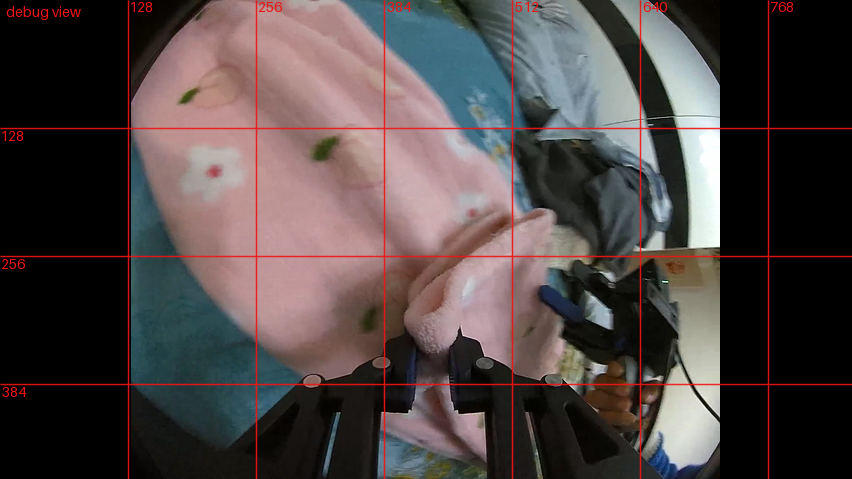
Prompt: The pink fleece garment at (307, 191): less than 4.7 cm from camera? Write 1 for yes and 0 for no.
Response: 0

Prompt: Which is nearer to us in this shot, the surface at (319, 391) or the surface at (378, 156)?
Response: the surface at (319, 391)

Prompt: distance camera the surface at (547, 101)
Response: 36.6 cm

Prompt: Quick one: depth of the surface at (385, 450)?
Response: 15.7 cm

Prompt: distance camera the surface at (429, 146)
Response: 15.0 cm

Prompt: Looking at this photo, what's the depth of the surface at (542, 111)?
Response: 37.0 cm

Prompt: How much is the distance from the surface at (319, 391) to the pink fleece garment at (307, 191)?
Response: 9.6 cm

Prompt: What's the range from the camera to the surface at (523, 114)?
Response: 36.5 cm

